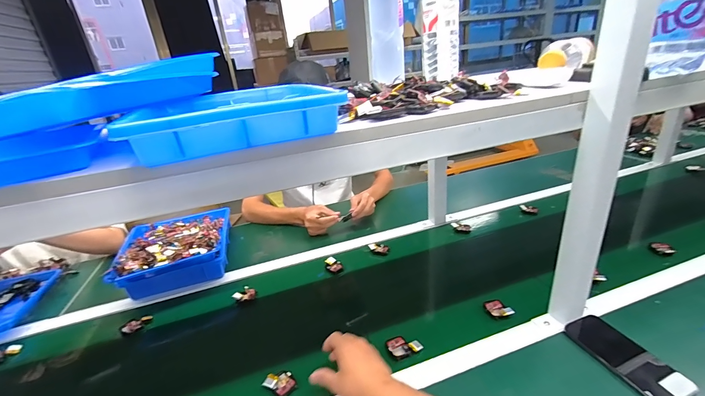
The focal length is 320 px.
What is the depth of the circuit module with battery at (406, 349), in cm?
58.6
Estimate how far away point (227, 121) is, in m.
0.396
